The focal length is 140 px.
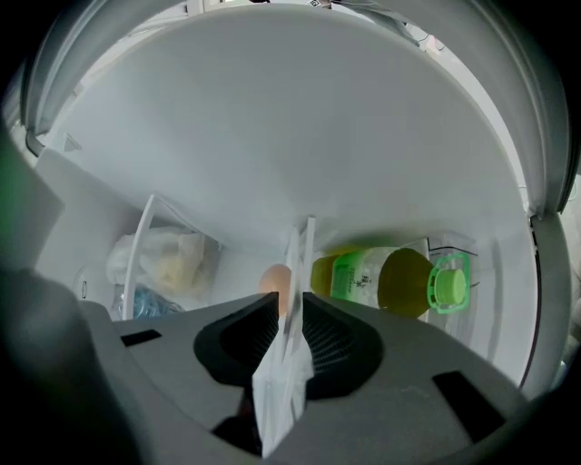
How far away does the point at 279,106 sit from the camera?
49 millimetres

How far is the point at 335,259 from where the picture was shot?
0.732 ft

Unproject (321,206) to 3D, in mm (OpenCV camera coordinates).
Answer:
(29, -22, 125)

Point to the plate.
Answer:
(297, 264)

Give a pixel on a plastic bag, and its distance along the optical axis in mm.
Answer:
(163, 258), 203 mm

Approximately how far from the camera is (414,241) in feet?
0.541

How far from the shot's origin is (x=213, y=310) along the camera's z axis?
6.5 centimetres

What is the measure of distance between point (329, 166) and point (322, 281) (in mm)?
229

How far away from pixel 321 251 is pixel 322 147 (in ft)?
0.789

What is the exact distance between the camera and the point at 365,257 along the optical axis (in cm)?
14.8

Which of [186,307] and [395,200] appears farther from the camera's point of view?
[186,307]

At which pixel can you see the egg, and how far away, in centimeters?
[275,285], 13.5 centimeters

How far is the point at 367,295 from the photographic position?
0.408 feet

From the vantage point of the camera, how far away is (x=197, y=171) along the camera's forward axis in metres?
0.094

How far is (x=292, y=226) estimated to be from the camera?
17.7 cm

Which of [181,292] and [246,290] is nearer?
[181,292]

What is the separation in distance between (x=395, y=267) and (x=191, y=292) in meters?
0.367

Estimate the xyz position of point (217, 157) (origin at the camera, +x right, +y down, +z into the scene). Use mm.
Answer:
(-50, -49, 80)

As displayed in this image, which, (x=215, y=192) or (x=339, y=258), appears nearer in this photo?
(x=215, y=192)

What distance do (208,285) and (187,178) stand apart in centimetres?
32.1

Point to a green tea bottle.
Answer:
[382, 281]
